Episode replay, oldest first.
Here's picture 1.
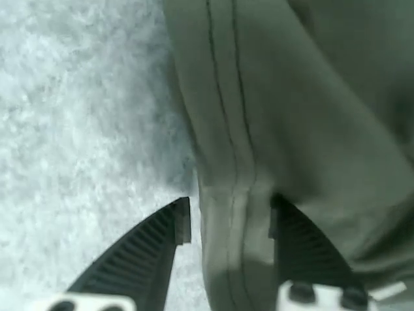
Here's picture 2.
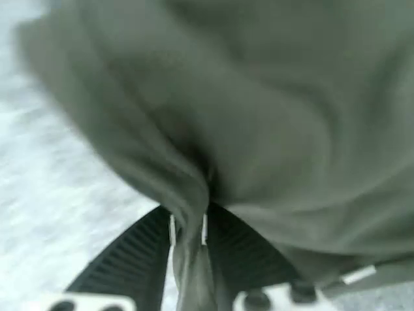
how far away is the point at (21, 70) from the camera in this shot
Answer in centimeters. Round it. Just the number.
9

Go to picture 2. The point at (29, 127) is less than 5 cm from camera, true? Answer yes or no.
No.

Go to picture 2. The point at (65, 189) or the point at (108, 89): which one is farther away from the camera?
point at (65, 189)

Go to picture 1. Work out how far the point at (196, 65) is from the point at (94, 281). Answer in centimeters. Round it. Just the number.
7

